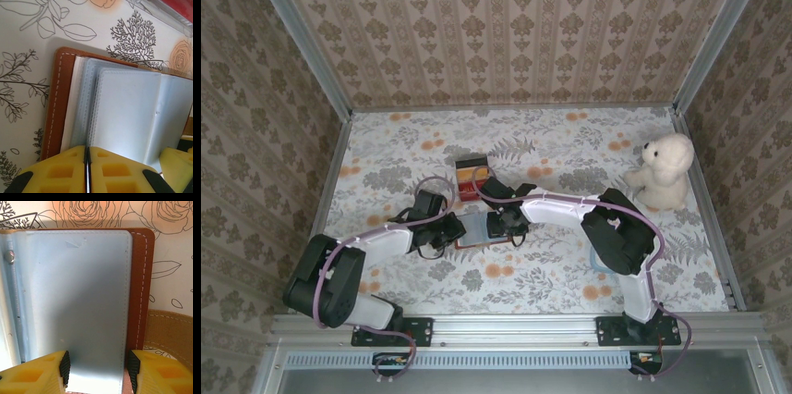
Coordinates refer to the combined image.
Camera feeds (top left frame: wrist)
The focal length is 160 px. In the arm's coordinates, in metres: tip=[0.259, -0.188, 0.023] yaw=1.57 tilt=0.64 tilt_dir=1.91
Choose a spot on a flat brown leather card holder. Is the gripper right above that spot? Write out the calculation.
Flat brown leather card holder: pixel (55, 103)
Where the gripper would land: (78, 146)
Gap right in the image ≈ -0.016 m
Gap up in the image ≈ 0.033 m
Image right, in the arm's axes = (cos(yaw), sin(yaw)) = (cos(1.57), sin(1.57)) = (0.001, 1.000)
Image up, in the arm's axes = (-sin(yaw), cos(yaw)) = (-1.000, 0.001)
Move = gap right × image right + gap up × image up = -0.016 × (0.001, 1.000) + 0.033 × (-1.000, 0.001) = (-0.033, -0.016) m
New position = tip + move = (0.259, -0.188) + (-0.033, -0.016) = (0.226, -0.204) m
Distance to move = √((-0.033)² + (-0.016)²) = 0.037 m
Lined up (within 0.02 m)? 0.037 ≥ 0.02, so no
